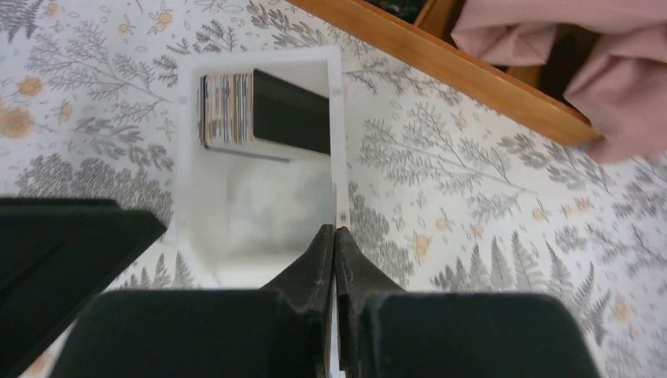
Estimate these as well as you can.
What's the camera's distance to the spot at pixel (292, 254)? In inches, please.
About 12.0 inches from the camera.
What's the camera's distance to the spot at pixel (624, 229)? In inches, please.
About 11.9 inches from the camera.
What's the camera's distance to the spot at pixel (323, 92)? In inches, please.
About 11.0 inches from the camera.
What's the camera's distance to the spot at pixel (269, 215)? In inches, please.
About 12.2 inches from the camera.
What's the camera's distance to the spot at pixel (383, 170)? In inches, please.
About 12.4 inches from the camera.
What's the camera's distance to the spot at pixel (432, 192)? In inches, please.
About 12.2 inches from the camera.
